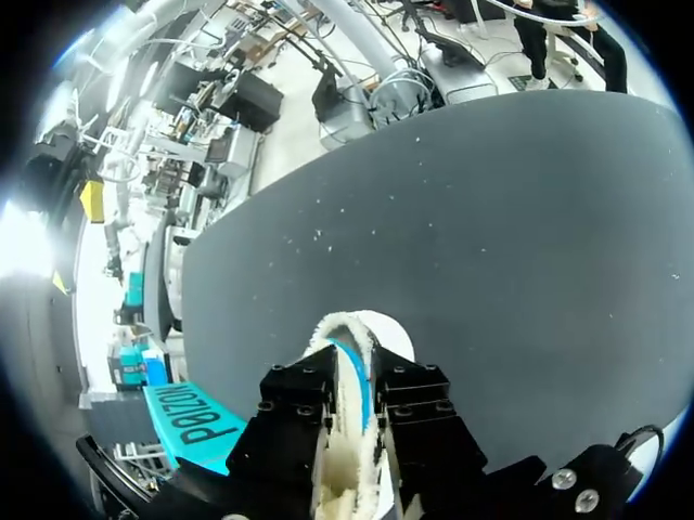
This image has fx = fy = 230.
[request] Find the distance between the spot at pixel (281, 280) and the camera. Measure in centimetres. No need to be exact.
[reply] 26
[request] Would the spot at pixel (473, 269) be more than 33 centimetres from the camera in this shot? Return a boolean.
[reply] False
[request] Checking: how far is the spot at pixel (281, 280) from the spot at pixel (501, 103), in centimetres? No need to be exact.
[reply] 31
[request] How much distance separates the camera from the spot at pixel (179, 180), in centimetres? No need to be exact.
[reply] 266
